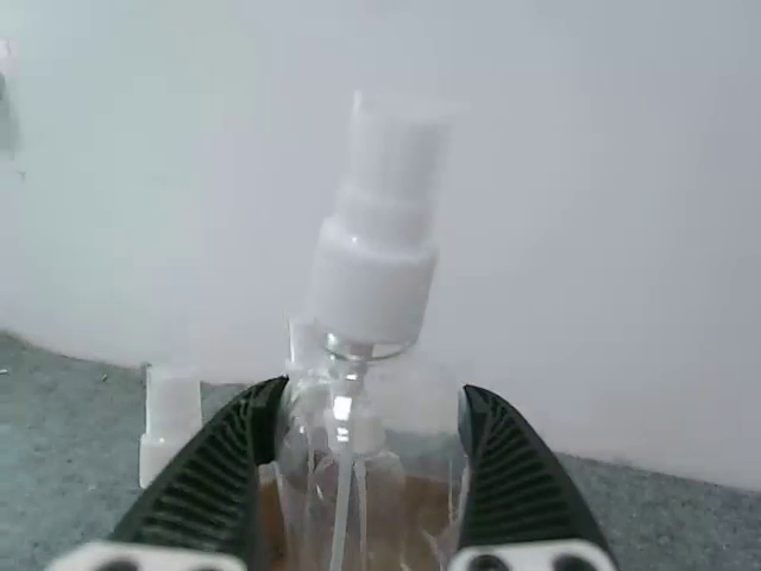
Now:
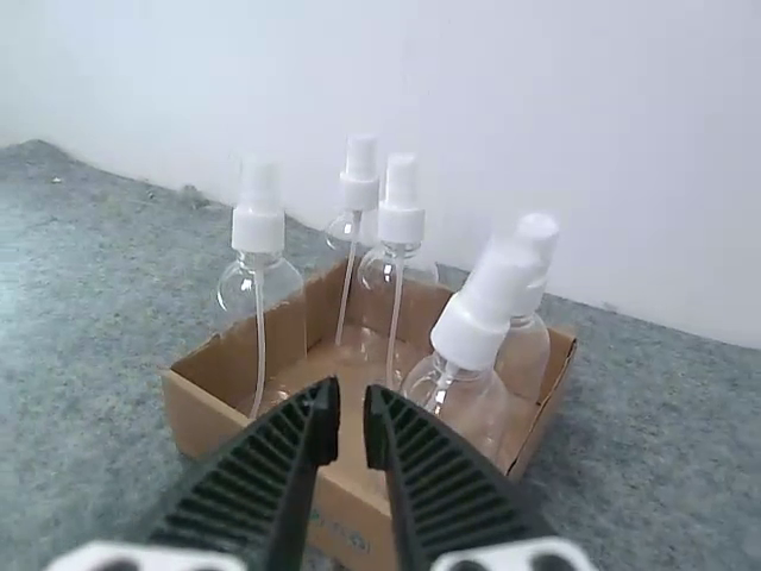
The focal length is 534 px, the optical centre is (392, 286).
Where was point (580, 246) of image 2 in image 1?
[576, 394]
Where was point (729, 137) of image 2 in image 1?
[714, 263]
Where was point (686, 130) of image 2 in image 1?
[665, 260]
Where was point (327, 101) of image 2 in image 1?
[284, 264]
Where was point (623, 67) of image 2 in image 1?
[584, 204]
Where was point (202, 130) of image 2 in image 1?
[158, 304]
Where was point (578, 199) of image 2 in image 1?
[563, 342]
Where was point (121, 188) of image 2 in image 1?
[74, 373]
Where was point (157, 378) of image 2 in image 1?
out of view
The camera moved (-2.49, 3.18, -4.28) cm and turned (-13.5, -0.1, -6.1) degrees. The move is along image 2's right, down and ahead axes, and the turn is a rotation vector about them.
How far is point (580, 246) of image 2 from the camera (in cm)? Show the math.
Same point in image 1: (576, 394)
Lens distortion: small
Corrected for the turn = (576, 394) rotated by (13.5, 0.1, 6.1) degrees = (567, 285)
Shift in y = 285 - 246 = 39 px
Pixels from centre = 285 - 286 = -1 px
Depth = (focal length * move down - pixels from centre * move ahead) / shift = (534 * 3.18 - (-1) * (-4.28)) / 39 = (1698.12 - 4.28) / 39 = 1693.84 / 39 = 43.4 cm
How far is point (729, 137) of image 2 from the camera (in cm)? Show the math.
Same point in image 1: (714, 263)
Lens distortion: small
Corrected for the turn = (714, 263) rotated by (13.5, 0.1, 6.1) degrees = (733, 170)
Shift in y = 170 - 137 = 33 px
Pixels from centre = 170 - 286 = -116 px
Depth = (focal length * move down - pixels from centre * move ahead) / shift = (534 * 3.18 - (-116) * (-4.28)) / 33 = (1698.12 - 496.48) / 33 = 1201.64 / 33 = 36.4 cm
